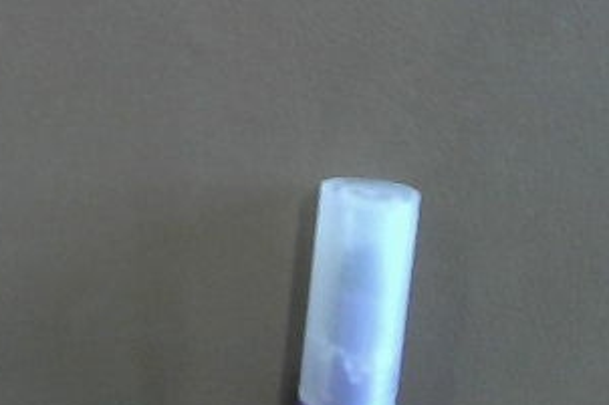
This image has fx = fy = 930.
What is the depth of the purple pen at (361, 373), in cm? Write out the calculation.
True span ≈ 1.5 cm
Opposite edges: (301, 367), (397, 377)
Span in the image = √((397 − 301)² + (377 − 367)²) = 97 px
Distance from the camera = focal length × true span / span in the image = 930 × 1.5 / 97 = 14.4 cm
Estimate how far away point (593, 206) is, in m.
0.154
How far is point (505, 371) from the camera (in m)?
0.157
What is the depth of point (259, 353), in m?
0.155
